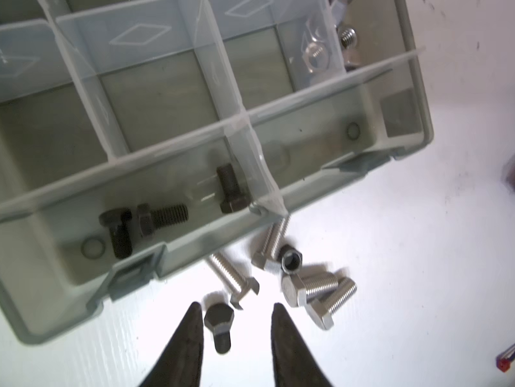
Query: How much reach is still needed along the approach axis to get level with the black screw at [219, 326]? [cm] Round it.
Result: 4
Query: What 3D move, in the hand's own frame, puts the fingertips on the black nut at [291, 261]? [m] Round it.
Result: 0.05 right, 0.05 down and 0.09 forward
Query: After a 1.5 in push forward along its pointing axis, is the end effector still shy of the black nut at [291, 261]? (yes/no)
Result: yes
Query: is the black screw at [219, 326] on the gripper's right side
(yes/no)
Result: no
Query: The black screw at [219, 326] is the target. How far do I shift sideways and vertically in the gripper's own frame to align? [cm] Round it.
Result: 1 left and 7 down
